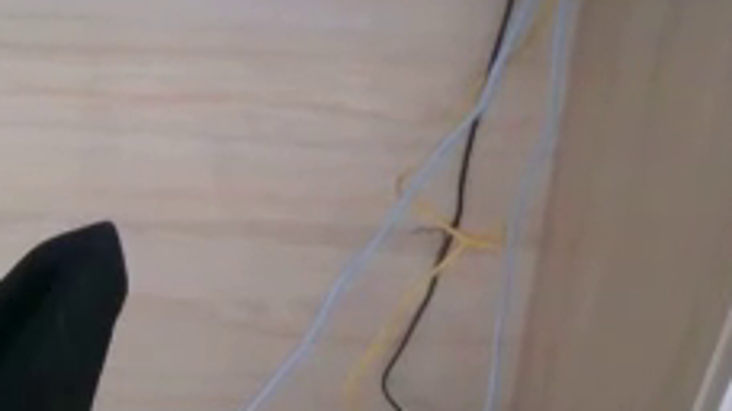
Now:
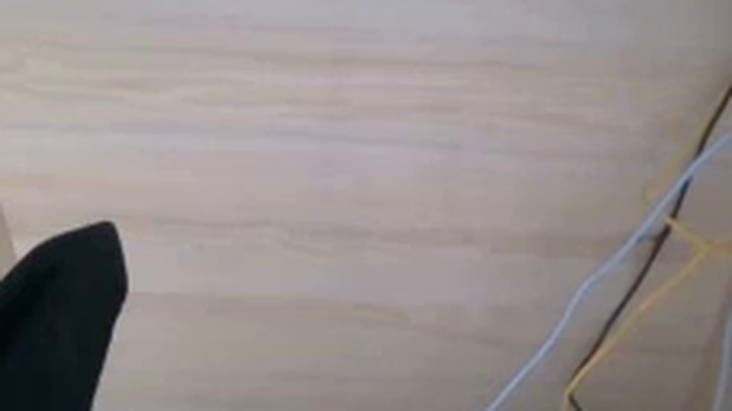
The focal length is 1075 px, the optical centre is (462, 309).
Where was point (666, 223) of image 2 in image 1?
[451, 212]
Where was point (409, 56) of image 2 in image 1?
[156, 43]
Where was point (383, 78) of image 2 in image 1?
[135, 67]
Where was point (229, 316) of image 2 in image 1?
hidden
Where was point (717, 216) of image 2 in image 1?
[502, 208]
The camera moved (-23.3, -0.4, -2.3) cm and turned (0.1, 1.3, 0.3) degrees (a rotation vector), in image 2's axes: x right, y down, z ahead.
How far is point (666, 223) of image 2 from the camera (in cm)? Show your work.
Same point in image 1: (451, 212)
Lens distortion: small
Corrected for the turn = (451, 212) rotated by (-0.1, -1.3, -0.3) degrees = (426, 214)
Parallax in x = 426 − 666 = -240 px
Pixels from centre = 426 − 462 = -36 px
Depth = (focal length × move right − pixels from centre × move ahead) / parallax = (1075 × (-23.3) − (-36) × (-2.3)) / (-240) = (-25047.5 − 82.8) / (-240) = -25130.3 / (-240) = 104.7 cm
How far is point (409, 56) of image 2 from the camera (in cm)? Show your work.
Same point in image 1: (156, 43)
Lens distortion: small
Corrected for the turn = (156, 43) rotated by (-0.1, -1.3, -0.3) degrees = (128, 45)
Parallax in x = 128 − 409 = -281 px
Pixels from centre = 128 − 462 = -334 px
Depth = (focal length × move right − pixels from centre × move ahead) / parallax = (1075 × (-23.3) − (-334) × (-2.3)) / (-281) = (-25047.5 − 768.2) / (-281) = -25815.7 / (-281) = 91.9 cm
